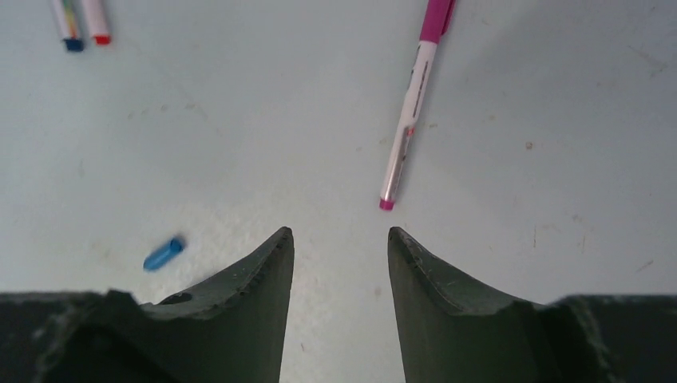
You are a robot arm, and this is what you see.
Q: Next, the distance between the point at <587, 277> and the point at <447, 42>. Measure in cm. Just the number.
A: 16.9
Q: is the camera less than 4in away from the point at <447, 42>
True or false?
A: False
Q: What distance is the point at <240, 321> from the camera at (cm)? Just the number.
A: 7.0
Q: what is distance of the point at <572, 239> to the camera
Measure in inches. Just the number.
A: 8.3
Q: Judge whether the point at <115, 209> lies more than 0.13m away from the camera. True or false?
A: True
